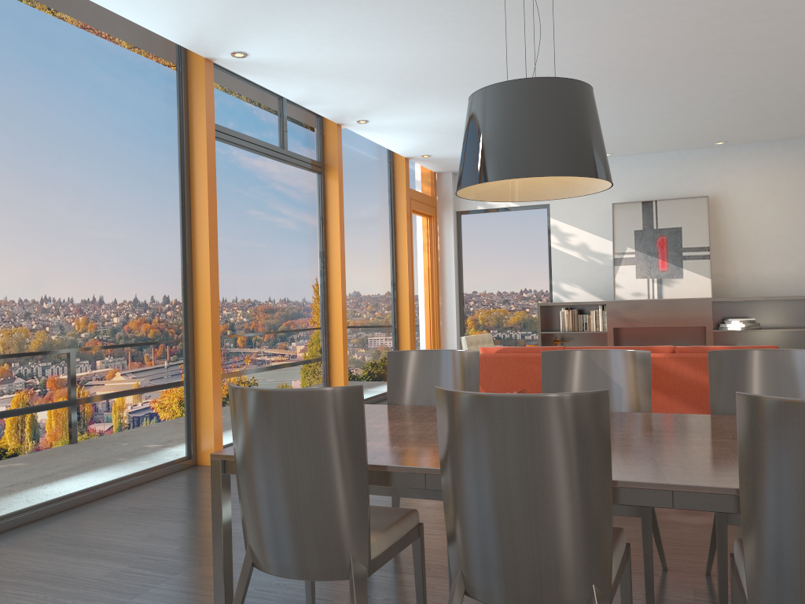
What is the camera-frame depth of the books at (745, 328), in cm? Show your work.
Edges: (715, 329), (761, 328)
True span across the line of sight ≈ 56.4 cm
Span in pixels = √((761 - 715)² + (329 - 328)²) = 46 px
Focal length ≈ 700 px
Depth = focal length × true span / span in pixels = 700 × 56.4 / 46 = 858.3 cm
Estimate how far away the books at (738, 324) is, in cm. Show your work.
Edges: (718, 326), (760, 325)
True span across the line of sight ≈ 51.2 cm
Span in pixels = √((760 - 718)² + (326 - 325)²) = 42 px
Depth = focal length × true span / span in pixels = 700 × 51.2 / 42 = 853.3 cm
